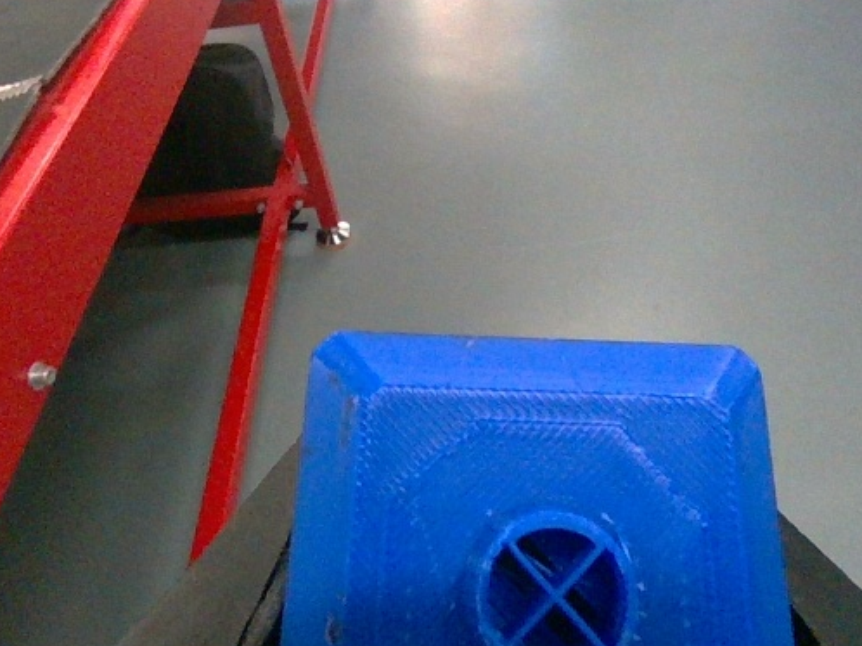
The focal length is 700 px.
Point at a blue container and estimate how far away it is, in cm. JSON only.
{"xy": [516, 503], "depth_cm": 6.3}
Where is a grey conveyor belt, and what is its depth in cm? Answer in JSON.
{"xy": [6, 21], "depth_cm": 67.0}
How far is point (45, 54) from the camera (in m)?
0.612
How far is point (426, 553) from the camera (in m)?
0.061
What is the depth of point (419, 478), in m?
0.063
